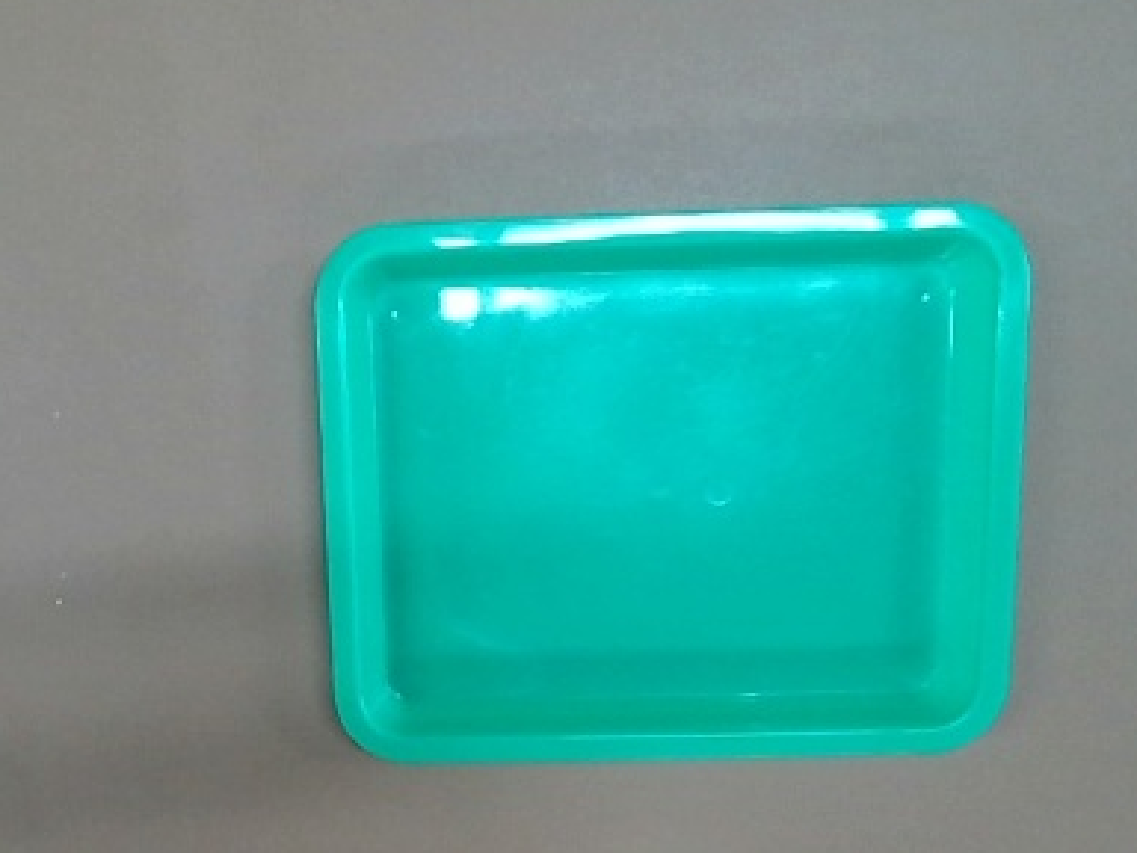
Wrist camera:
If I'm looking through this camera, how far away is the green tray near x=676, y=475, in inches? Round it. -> approx. 23 in
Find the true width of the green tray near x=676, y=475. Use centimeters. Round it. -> approx. 33 cm
